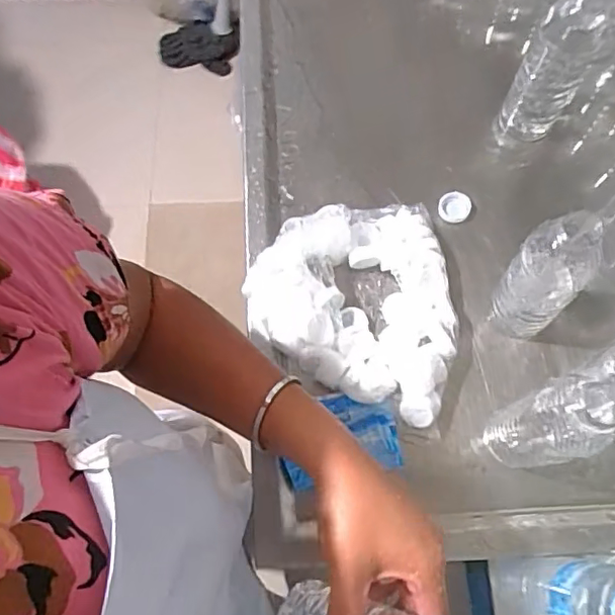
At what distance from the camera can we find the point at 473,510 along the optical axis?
506 millimetres

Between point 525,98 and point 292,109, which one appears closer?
point 525,98

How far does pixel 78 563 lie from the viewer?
0.755 ft

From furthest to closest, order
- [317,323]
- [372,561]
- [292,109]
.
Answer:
1. [292,109]
2. [317,323]
3. [372,561]

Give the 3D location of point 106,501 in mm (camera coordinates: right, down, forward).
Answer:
(-84, 81, 234)

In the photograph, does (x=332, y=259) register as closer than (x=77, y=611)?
No

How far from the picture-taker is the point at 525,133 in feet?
2.138

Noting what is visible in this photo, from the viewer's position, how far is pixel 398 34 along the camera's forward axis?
822 millimetres

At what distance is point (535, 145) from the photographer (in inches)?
25.91

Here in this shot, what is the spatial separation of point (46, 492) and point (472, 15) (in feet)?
2.527

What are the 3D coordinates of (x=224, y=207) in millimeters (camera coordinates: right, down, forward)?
(-240, -286, 1637)

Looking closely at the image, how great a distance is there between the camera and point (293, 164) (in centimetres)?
63.7

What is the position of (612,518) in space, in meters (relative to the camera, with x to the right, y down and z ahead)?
(0.263, 0.183, 0.498)

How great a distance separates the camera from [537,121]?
616 millimetres

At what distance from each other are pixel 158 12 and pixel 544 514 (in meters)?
1.943

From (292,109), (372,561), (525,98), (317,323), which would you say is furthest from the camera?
(292,109)

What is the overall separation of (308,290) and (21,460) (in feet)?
1.132

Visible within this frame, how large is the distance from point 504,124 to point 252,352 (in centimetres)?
43.0

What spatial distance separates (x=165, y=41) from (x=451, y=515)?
1.770 meters

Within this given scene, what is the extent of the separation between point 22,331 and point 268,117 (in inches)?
18.84

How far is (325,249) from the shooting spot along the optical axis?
1.856 feet

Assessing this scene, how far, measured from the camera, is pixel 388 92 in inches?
33.66
